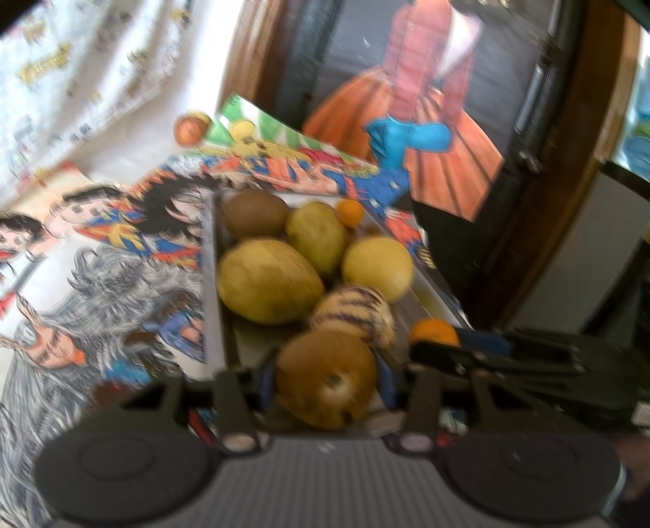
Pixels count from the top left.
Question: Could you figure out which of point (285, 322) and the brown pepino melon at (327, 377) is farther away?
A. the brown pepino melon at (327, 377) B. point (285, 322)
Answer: B.

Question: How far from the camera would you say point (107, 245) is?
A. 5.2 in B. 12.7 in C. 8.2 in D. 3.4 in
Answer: C.

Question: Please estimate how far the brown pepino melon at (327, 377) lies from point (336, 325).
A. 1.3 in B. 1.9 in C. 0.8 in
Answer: B.

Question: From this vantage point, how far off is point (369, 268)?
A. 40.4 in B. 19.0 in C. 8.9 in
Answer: C.

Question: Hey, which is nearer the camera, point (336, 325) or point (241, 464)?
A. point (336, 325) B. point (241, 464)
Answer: B.

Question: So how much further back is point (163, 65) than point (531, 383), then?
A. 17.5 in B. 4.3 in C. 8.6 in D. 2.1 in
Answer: C.

